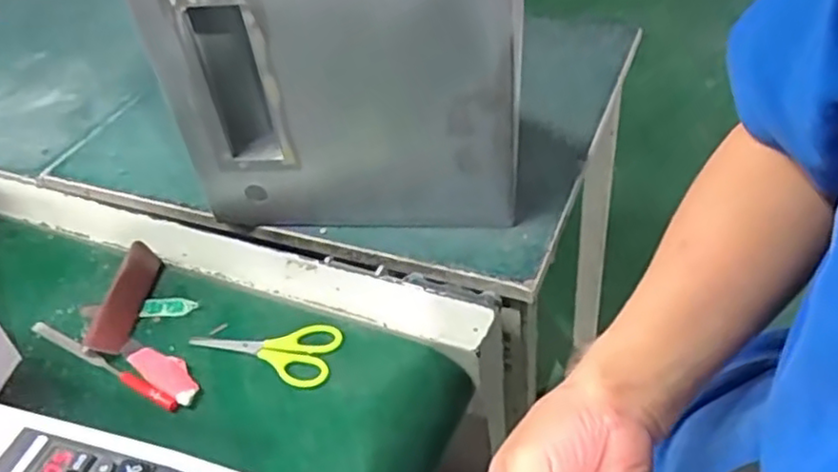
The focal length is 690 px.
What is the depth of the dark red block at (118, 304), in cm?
62.1
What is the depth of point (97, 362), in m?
0.576
